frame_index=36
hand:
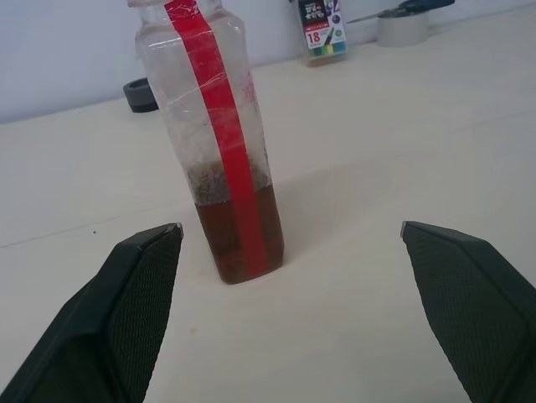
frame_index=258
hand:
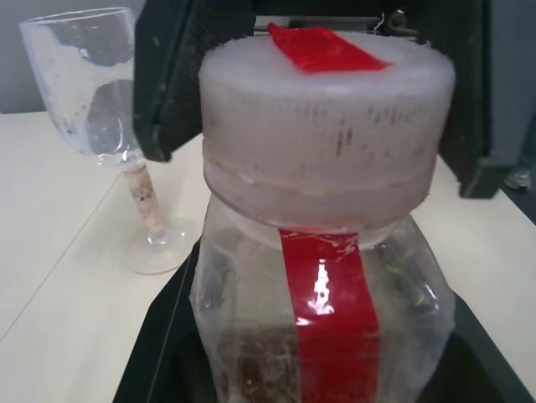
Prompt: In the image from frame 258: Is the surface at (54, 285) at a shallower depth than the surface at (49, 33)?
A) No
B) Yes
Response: A

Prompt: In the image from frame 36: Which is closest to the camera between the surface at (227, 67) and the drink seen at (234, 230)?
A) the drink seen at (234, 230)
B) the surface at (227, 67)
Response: B

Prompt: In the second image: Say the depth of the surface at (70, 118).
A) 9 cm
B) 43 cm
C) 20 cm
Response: C

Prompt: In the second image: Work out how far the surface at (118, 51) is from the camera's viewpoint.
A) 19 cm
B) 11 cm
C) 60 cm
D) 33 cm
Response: A

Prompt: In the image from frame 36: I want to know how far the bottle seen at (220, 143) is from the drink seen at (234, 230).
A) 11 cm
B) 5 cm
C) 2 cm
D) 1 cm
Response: B

